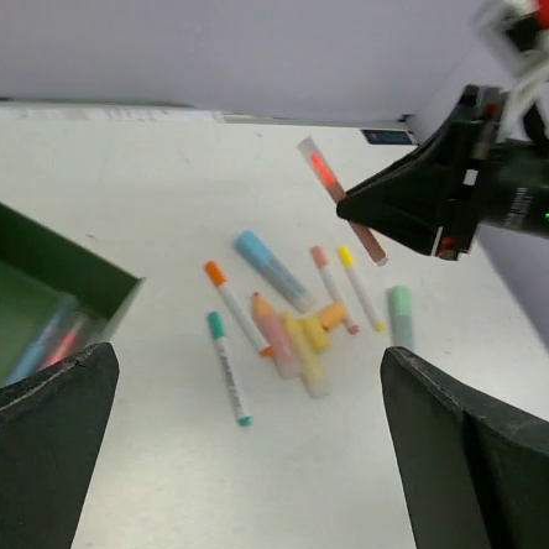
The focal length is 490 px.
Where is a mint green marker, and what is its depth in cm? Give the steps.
Location: (214, 320)
Edges: (211, 312), (245, 425)
Size in pixels = sqrt((245 - 211)^2 + (425 - 312)^2) = 118 px
Real size ≈ 12.3 cm
Depth = focal length * real size / size in pixels = 490 * 12.3 / 118 = 51.1 cm
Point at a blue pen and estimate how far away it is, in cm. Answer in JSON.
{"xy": [35, 351], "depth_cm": 27.8}
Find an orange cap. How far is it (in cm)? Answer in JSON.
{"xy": [212, 266], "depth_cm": 54.4}
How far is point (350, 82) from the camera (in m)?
0.77
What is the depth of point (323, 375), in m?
0.53
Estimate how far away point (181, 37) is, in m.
0.58
